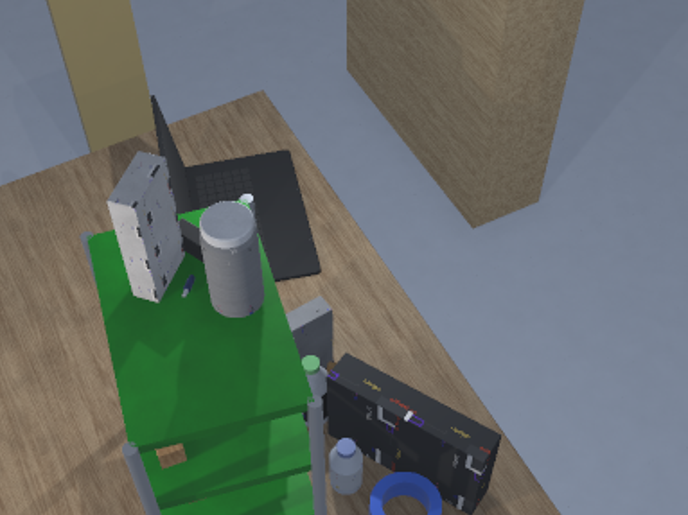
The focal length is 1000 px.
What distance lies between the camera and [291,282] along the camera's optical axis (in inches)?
75.24

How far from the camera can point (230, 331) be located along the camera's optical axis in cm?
124.9

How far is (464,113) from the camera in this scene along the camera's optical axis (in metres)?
2.88

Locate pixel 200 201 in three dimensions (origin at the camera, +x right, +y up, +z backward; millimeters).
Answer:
(-291, 112, -2027)

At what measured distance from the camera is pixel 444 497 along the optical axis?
1616 mm

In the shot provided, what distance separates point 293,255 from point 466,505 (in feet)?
1.98

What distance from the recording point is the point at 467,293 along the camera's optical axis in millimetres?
2950

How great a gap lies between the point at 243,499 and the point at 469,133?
1.69m

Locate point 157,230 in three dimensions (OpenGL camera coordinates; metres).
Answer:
(-0.228, 0.033, -1.216)

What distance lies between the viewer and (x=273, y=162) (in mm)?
2096

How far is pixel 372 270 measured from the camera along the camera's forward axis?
1930 millimetres

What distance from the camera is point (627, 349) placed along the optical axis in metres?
2.83

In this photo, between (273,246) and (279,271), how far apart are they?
0.209 feet

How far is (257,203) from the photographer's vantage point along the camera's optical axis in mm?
2024

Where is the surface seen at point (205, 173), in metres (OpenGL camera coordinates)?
(-0.286, 0.174, -2.079)
